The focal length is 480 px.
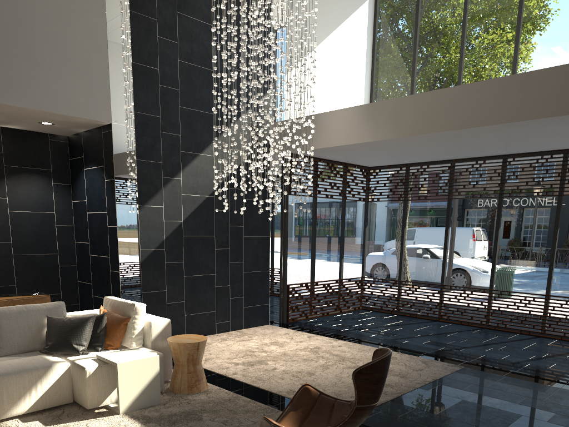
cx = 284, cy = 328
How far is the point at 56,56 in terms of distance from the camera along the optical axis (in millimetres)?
5174

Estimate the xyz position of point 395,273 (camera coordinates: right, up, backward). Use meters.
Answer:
(2.14, 1.07, -9.27)

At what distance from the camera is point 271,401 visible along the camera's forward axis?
14.9 feet

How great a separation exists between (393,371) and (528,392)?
1.40 meters

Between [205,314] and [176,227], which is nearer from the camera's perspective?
[176,227]

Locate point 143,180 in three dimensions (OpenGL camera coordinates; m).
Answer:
(-1.80, 1.88, -6.10)

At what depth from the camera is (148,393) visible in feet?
14.1

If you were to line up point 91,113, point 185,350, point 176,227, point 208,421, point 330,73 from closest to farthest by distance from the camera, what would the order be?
point 208,421 → point 185,350 → point 91,113 → point 176,227 → point 330,73

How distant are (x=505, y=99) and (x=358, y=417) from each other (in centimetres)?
451

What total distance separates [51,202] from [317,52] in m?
4.90

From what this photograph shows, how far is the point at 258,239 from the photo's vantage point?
7.64 m

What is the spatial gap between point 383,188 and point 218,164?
12.1 feet

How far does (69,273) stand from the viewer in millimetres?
6886

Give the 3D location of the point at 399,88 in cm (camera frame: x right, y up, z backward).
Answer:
(208, 435, -870)

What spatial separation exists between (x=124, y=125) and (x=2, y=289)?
2680 mm

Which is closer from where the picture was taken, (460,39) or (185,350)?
(185,350)

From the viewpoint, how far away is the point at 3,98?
4882 mm

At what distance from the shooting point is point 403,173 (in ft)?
28.9

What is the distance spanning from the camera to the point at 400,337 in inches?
290

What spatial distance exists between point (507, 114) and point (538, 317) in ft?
11.4

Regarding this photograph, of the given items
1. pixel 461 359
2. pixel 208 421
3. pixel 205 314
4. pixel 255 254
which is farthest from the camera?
pixel 255 254

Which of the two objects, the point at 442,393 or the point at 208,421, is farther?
the point at 442,393

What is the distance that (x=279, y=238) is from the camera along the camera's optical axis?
7.98 metres
